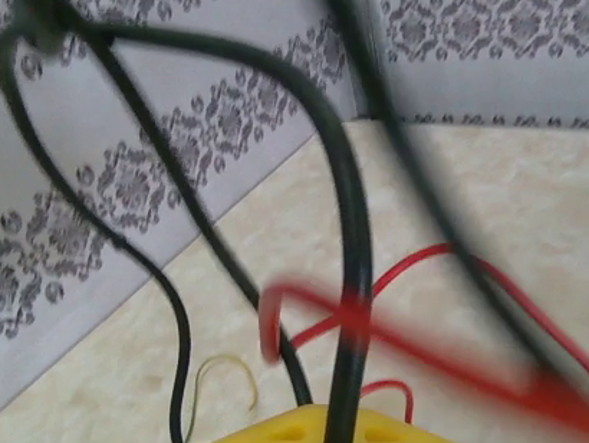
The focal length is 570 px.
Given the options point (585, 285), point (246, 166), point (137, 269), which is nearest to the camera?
point (585, 285)

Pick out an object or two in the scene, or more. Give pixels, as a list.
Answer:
- black cable [356, 243]

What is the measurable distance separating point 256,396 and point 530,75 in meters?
0.444

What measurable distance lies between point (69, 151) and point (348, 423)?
362 millimetres

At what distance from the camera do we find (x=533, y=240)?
1.233 feet

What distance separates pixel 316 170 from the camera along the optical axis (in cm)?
54.2

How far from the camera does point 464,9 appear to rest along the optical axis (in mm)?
573

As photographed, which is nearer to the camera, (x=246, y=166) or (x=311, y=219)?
(x=311, y=219)

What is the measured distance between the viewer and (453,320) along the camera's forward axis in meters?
0.333

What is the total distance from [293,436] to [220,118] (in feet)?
1.440

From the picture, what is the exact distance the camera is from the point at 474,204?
431mm

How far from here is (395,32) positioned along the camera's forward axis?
629mm

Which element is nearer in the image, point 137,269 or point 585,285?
point 585,285

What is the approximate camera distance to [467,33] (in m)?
0.586

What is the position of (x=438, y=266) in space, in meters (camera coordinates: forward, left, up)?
(0.379, -0.098, -0.031)

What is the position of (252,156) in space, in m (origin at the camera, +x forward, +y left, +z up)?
(0.537, 0.039, 0.061)

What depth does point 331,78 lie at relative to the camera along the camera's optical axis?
628 mm

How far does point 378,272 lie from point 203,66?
0.750 ft
